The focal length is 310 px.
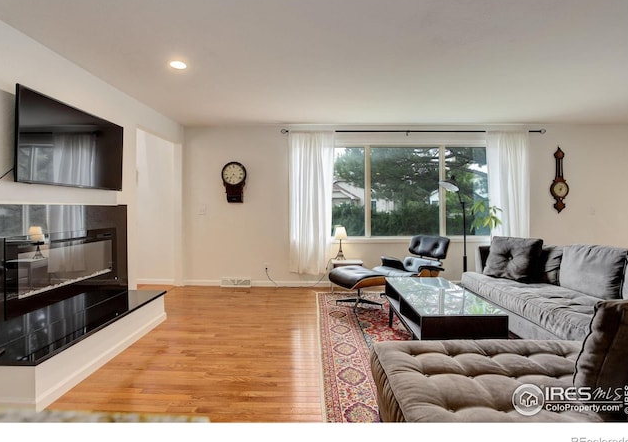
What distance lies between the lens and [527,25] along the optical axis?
203 centimetres

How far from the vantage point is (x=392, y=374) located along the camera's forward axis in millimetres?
1237

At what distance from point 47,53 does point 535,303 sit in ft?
13.3

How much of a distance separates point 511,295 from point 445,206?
7.30 feet

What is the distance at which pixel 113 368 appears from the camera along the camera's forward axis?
2.12 metres

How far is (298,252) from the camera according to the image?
4.41m

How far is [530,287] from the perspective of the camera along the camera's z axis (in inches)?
110

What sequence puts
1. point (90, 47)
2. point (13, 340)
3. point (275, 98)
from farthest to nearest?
1. point (275, 98)
2. point (90, 47)
3. point (13, 340)

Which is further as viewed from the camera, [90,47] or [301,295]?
[301,295]

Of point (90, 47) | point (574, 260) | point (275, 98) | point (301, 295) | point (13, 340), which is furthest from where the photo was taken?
point (301, 295)

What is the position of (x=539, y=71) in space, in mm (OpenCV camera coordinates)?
(1969, -1305, 2727)

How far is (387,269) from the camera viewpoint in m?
3.74

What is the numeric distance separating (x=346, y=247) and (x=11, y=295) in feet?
11.5

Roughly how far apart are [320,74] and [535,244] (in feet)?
8.58

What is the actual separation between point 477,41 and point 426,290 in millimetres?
1936

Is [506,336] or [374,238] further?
[374,238]

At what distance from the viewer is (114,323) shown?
2.33 m

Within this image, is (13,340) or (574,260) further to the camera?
(574,260)

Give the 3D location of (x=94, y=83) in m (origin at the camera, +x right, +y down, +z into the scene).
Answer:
(-1.96, -1.23, 2.80)

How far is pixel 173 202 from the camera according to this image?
14.8 ft

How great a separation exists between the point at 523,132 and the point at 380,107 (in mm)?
2288

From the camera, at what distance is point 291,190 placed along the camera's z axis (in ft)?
14.4

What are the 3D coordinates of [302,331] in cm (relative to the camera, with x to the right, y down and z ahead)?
(-10, 99, 280)
